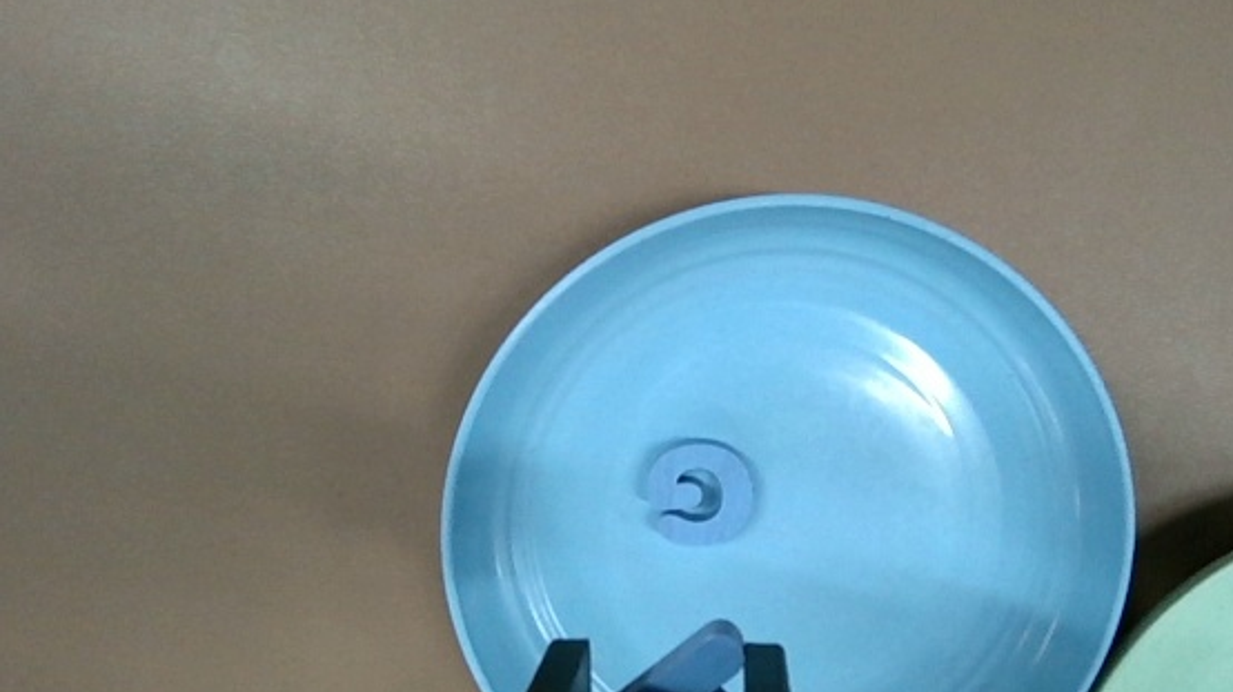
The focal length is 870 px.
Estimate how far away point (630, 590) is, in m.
0.27
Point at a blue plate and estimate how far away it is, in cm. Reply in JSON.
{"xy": [797, 419], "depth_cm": 26.0}
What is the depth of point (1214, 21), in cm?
25.0
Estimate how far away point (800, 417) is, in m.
0.26
